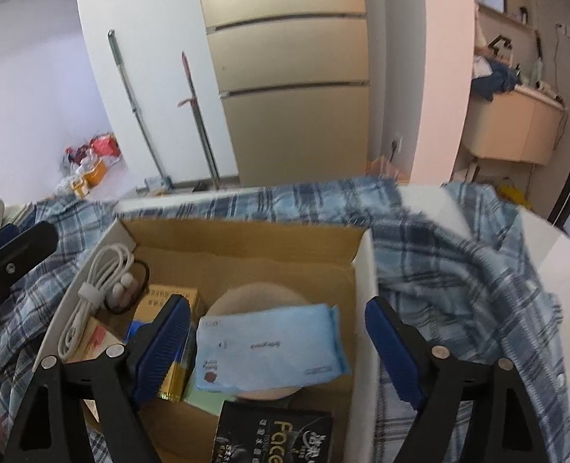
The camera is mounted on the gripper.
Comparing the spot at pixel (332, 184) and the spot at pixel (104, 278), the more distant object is the spot at pixel (332, 184).
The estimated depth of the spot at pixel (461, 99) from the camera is 80.2 cm.
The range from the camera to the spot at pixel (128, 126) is 135.3 cm.
